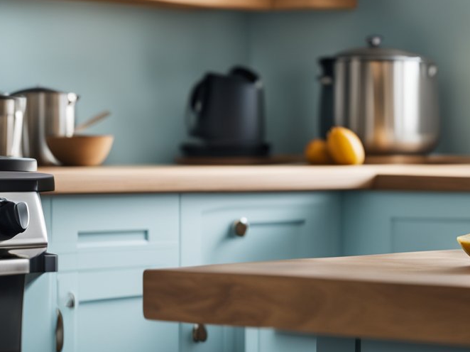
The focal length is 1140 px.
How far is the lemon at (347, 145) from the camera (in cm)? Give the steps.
Edges: (326, 145), (363, 145)
Real size ≈ 10.4 cm
Apparent size = 363 - 326 = 37 px
Distance = focal length * real size / apparent size = 1140 * 10.4 / 37 = 320.4 cm
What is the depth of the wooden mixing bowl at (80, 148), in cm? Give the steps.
Edges: (46, 145), (112, 145)
Real size ≈ 16.8 cm
Apparent size = 112 - 46 = 66 px
Distance = focal length * real size / apparent size = 1140 * 16.8 / 66 = 290.2 cm
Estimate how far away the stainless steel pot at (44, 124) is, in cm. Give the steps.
Edges: (45, 87), (45, 165)
Real size ≈ 20.5 cm
Apparent size = 165 - 87 = 78 px
Distance = focal length * real size / apparent size = 1140 * 20.5 / 78 = 299.6 cm
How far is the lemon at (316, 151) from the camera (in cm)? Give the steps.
Edges: (304, 156), (330, 156)
Real size ≈ 7.3 cm
Apparent size = 330 - 304 = 26 px
Distance = focal length * real size / apparent size = 1140 * 7.3 / 26 = 320.1 cm
